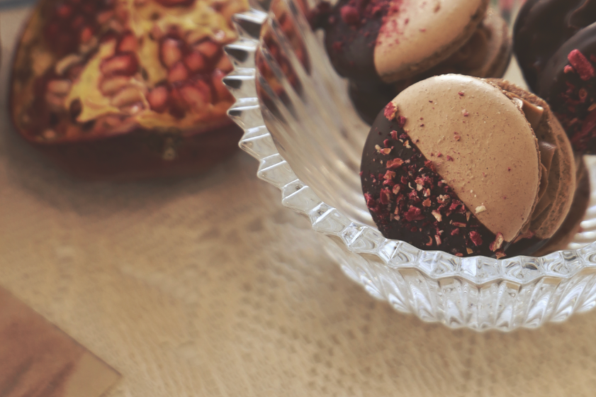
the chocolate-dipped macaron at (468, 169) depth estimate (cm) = 39.7
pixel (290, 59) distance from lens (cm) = 44.0
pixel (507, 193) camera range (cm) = 39.7
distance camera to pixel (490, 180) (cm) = 39.6
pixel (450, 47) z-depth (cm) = 42.0
